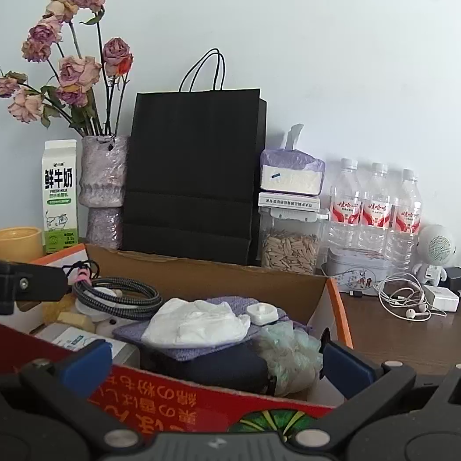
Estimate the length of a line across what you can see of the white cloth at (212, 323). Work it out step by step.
Physical size ≈ 7.8 cm
Edges: (149, 323), (250, 323)
Apparent size = 250 - 149 = 101 px
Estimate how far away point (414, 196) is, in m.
0.533
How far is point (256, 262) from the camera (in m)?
0.614
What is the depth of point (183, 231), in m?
0.596
